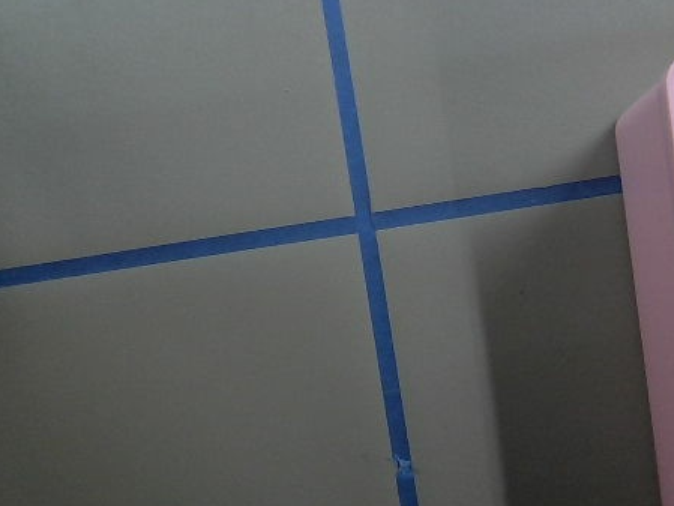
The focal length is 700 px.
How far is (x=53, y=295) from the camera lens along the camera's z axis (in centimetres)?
39.5

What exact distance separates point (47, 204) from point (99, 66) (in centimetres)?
8.1

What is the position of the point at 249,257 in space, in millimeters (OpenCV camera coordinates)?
(-47, 2, 386)

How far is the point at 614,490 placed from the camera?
37.8cm

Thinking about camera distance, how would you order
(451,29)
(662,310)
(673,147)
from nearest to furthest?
(673,147)
(662,310)
(451,29)

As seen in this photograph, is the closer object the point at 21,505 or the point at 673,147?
the point at 673,147

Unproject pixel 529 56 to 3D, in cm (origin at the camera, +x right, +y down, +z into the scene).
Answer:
(10.4, -10.7, 37.0)

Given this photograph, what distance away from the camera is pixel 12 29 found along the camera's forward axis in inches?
15.32

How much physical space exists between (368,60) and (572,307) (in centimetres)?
17.4

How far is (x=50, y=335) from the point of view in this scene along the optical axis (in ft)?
1.299

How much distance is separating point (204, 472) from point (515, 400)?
174 millimetres

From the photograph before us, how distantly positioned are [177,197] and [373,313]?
0.407 feet

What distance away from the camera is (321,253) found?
38.3 cm

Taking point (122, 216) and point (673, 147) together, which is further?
point (122, 216)

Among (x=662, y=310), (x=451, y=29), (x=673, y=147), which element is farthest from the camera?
(x=451, y=29)

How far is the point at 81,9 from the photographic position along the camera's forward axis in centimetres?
38.6

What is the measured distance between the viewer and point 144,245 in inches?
15.34

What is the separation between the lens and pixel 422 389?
38.3 centimetres

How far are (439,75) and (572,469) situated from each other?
226mm

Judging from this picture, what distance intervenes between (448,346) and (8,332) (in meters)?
0.242

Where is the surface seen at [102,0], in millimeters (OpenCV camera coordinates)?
(-129, -139, 385)

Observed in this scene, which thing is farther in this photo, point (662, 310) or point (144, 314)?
point (144, 314)

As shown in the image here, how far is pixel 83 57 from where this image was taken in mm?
387
